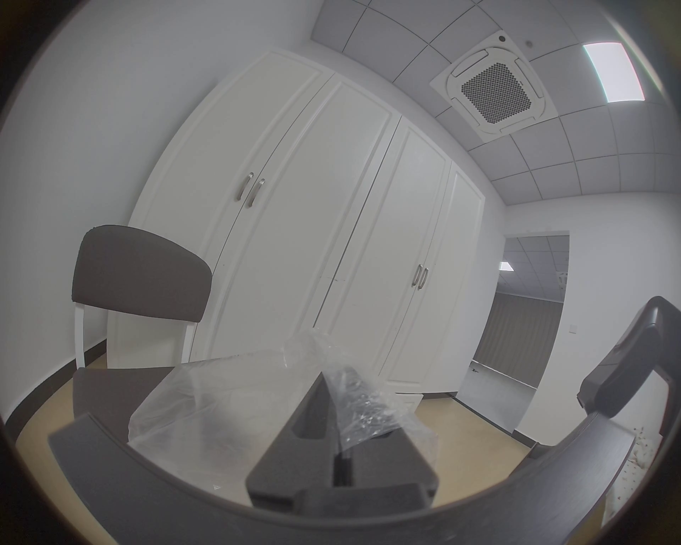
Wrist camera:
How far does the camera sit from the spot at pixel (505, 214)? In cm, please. About 213.3cm.
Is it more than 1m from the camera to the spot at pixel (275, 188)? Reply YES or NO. NO.
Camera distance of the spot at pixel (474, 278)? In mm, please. About 1853mm.
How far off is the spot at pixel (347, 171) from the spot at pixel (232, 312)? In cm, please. About 67.3cm.
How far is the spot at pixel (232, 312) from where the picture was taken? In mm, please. About 569mm.
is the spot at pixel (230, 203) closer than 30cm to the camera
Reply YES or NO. NO.
